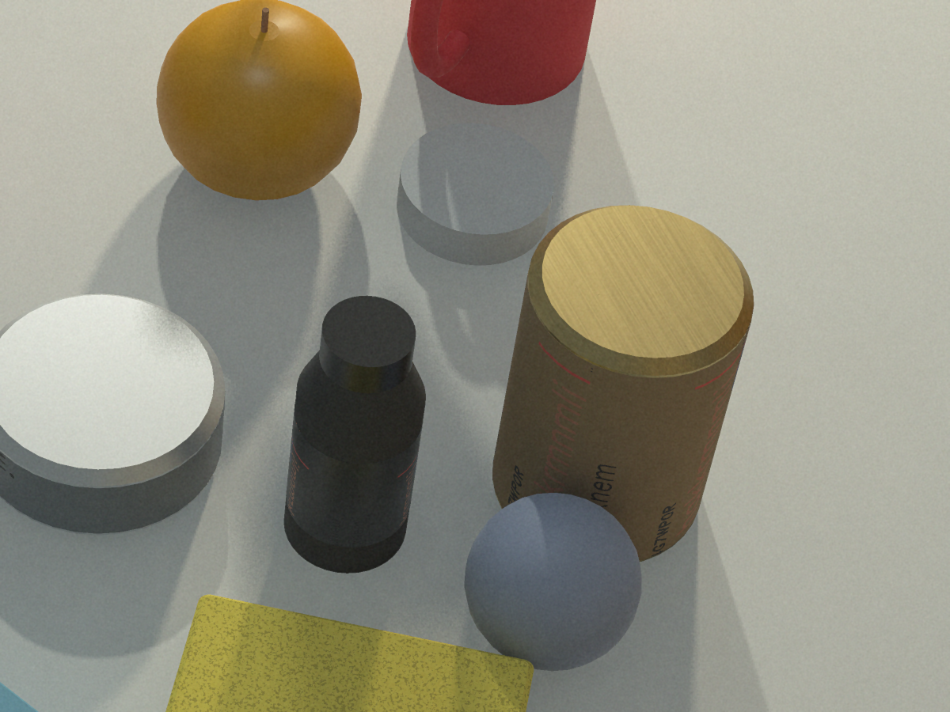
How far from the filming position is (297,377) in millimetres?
1016

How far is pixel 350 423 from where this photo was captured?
90.5 cm

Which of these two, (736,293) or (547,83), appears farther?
(547,83)

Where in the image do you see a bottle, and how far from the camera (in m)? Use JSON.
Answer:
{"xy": [355, 438], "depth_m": 0.908}

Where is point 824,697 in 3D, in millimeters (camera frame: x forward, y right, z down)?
(950, 117, 115)

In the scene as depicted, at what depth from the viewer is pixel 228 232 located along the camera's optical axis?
105.7cm

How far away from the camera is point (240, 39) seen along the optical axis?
102.5 cm

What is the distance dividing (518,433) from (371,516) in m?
0.057

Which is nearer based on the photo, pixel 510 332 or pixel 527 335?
pixel 527 335

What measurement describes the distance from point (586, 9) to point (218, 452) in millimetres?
247

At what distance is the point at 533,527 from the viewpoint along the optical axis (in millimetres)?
912

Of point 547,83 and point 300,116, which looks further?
point 547,83

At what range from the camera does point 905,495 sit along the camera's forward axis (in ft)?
3.317

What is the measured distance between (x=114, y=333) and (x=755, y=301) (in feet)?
0.810

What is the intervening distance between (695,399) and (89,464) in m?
0.201

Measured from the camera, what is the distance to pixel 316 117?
3.368 feet

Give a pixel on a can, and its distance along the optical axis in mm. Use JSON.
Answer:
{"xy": [106, 414], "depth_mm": 950}

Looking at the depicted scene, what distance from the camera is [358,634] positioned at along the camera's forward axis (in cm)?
91.5

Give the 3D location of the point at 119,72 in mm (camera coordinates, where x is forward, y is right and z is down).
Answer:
(1106, -139, -111)
